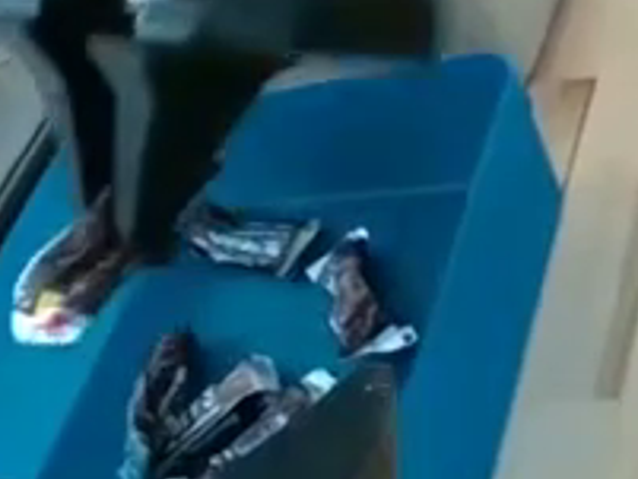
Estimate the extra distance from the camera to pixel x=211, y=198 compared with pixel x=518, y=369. 15.8 cm
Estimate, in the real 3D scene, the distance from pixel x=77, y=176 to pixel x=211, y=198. 19.0 cm
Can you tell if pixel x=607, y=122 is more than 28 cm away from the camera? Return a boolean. True
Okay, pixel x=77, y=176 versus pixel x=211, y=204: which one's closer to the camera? Pixel x=77, y=176
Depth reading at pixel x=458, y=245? 32.8 cm
